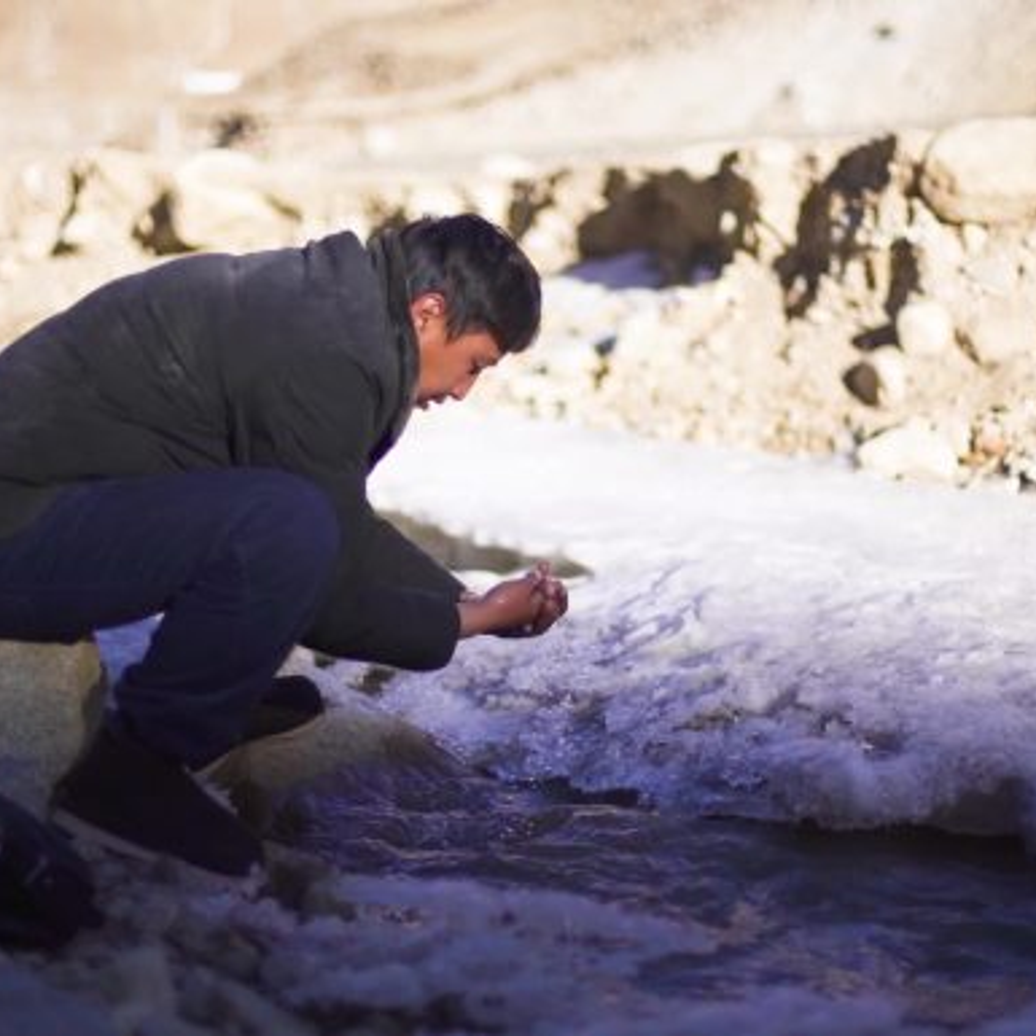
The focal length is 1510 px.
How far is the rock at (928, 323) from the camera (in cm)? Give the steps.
Endpoints: (894, 326), (954, 326)
Physical size ≈ 24.1 cm
Apparent size = 954 − 894 = 60 px
Distance from the camera = focal length × physical size ÷ apparent size = 1510 × 24.1 ÷ 60 = 606.5 cm
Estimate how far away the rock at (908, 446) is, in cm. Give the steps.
Endpoints: (853, 451), (961, 461)
Physical size ≈ 39.6 cm
Apparent size = √((961 − 853)² + (461 − 451)²) = 108 px
Distance from the camera = focal length × physical size ÷ apparent size = 1510 × 39.6 ÷ 108 = 553.7 cm
